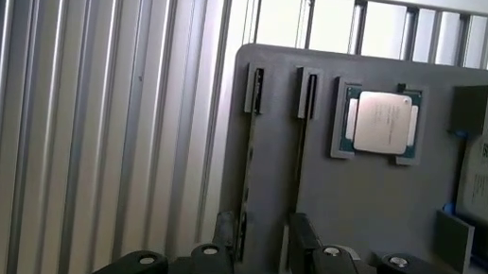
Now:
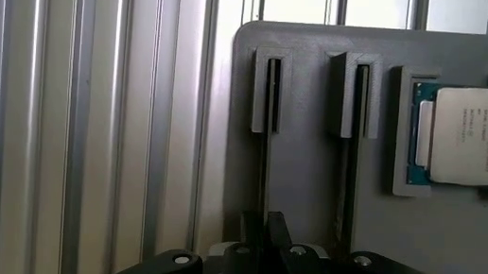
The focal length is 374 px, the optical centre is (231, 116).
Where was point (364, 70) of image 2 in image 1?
[313, 78]
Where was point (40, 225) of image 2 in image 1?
[107, 168]
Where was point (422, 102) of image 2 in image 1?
[351, 99]
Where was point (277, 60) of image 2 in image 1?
[261, 70]
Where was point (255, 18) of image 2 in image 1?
[251, 41]
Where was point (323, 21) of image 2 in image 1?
[294, 45]
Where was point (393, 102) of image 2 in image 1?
[334, 99]
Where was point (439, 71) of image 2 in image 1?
[361, 81]
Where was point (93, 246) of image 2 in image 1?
[140, 183]
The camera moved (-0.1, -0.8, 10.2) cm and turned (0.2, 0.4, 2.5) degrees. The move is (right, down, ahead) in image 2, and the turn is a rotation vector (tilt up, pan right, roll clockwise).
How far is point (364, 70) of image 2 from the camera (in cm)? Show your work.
Same point in image 1: (313, 78)
Lens distortion: small
With the camera's turn undone = (313, 78) rotated by (-0.2, -0.4, -2.5) degrees = (309, 76)
Parallax in x = 309 - 364 = -55 px
Pixels from centre = 309 - 231 = 78 px
Depth = (focal length * move right - pixels from centre * move ahead) / parallax = (374 * (-0.1) - 78 * 10.2) / (-55) = (-37.4 - 795.6) / (-55) = -833 / (-55) = 15.1 cm
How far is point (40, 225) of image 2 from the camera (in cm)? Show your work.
Same point in image 1: (107, 168)
Lens distortion: small
With the camera's turn undone = (107, 168) rotated by (-0.2, -0.4, -2.5) degrees = (106, 175)
Parallax in x = 106 - 40 = 66 px
Pixels from centre = 106 - 231 = -125 px
Depth = (focal length * move right - pixels from centre * move ahead) / parallax = (374 * (-0.1) - (-125) * 10.2) / 66 = (-37.4 - (-1275)) / 66 = 1237.6 / 66 = 18.8 cm
